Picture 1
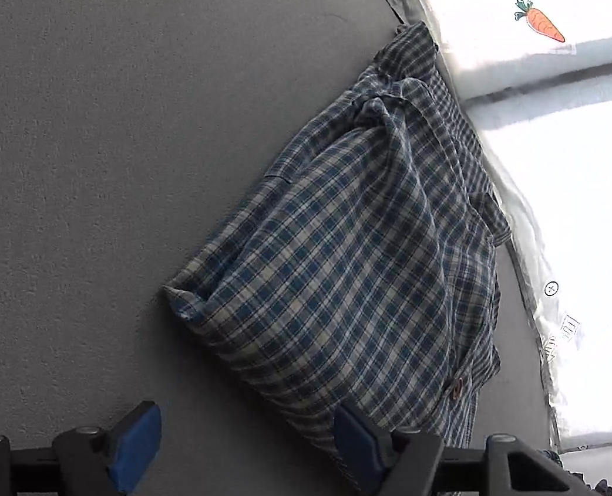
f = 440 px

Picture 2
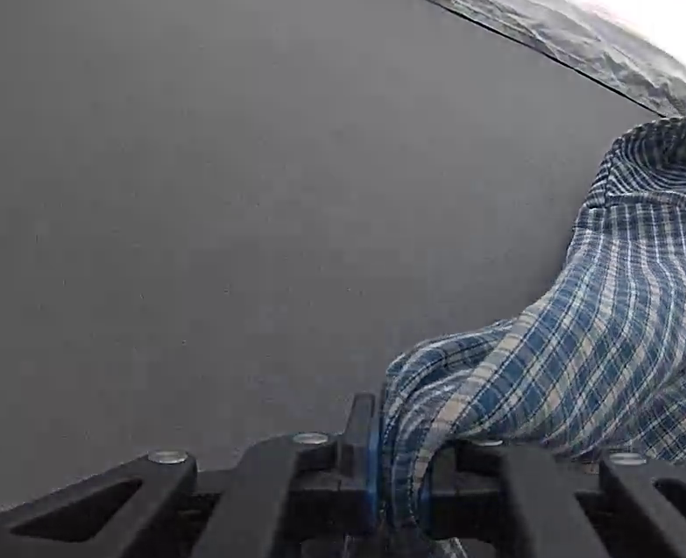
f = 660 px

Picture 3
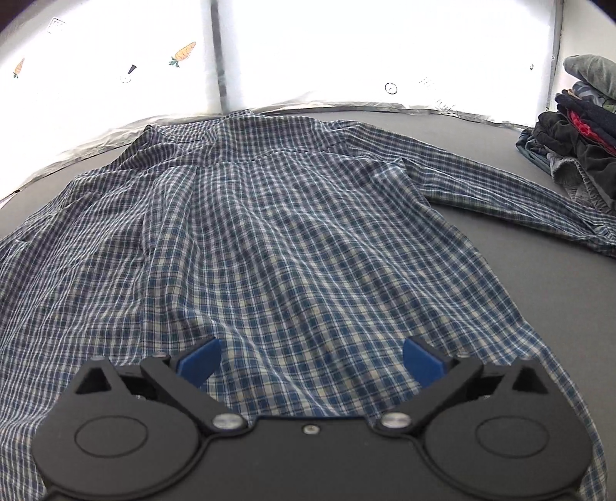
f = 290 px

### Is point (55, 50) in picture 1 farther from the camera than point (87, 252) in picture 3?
Nope

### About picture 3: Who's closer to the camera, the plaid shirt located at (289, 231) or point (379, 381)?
Point (379, 381)

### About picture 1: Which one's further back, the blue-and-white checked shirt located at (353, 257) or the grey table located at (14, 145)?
The blue-and-white checked shirt

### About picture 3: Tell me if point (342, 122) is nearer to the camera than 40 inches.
Yep

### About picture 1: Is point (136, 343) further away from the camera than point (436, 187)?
Nope

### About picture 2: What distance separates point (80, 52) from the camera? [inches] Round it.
17 inches

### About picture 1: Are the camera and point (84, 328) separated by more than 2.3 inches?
Yep

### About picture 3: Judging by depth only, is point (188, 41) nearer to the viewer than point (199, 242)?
Nope

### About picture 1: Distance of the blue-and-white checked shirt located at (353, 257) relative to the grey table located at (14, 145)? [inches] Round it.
7 inches

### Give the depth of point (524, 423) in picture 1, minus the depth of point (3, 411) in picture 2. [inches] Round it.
14 inches

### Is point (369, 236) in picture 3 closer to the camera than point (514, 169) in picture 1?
Yep

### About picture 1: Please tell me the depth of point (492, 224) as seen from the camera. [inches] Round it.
16 inches

